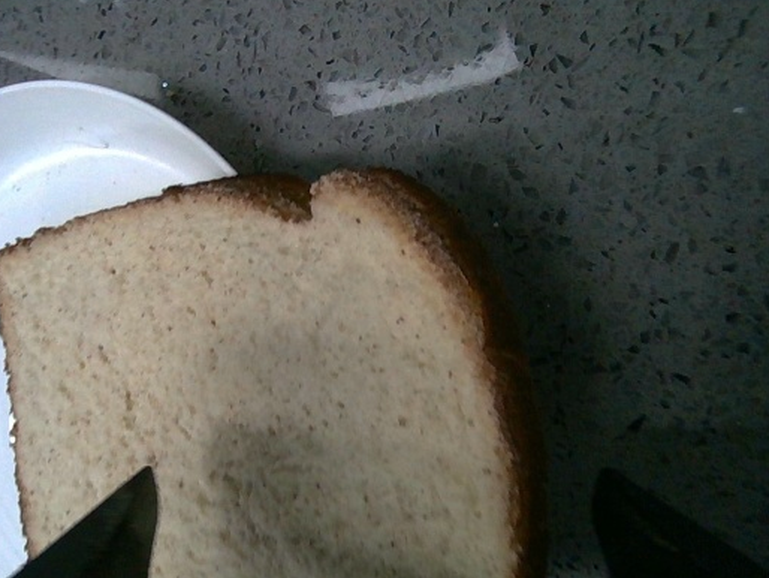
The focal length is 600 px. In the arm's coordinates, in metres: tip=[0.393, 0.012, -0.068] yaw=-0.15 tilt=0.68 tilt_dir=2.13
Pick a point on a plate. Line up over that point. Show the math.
Plate: at (30, 156)
Going straight down, the gripper lands at: (361, 483)
Error right in the image: about -0.106 m
Error up in the image: about 0.072 m
Image right, in the arm's axes = (cos(yaw), sin(yaw)) = (cos(-0.15), sin(-0.15)) = (0.989, -0.149)
Image up, in the arm's axes = (-sin(yaw), cos(yaw)) = (0.149, 0.989)
Move = error right * image right + error up * image up = -0.106 * (0.989, -0.149) + 0.072 * (0.149, 0.989) = (-0.094, 0.087) m
Target = tip + move = (0.393, 0.012) + (-0.094, 0.087) = (0.299, 0.099) m
Length of the move = sqrt((-0.094)^2 + 0.087^2) = 0.128 m
Already lined up (within 0.02 m)? 0.128 >= 0.02, so no
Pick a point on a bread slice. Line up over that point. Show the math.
Bread slice: at (292, 346)
Going straight down, the gripper lands at: (361, 483)
Error right in the image: about -0.013 m
Error up in the image: about 0.023 m
Image right, in the arm's axes = (cos(yaw), sin(yaw)) = (cos(-0.15), sin(-0.15)) = (0.989, -0.149)
Image up, in the arm's axes = (-sin(yaw), cos(yaw)) = (0.149, 0.989)
Move = error right * image right + error up * image up = -0.013 * (0.989, -0.149) + 0.023 * (0.149, 0.989) = (-0.009, 0.025) m
Target = tip + move = (0.393, 0.012) + (-0.009, 0.025) = (0.384, 0.037) m
Length of the move = sqrt((-0.009)^2 + 0.025^2) = 0.027 m
Already lined up (within 0.02 m)? 0.027 >= 0.02, so no
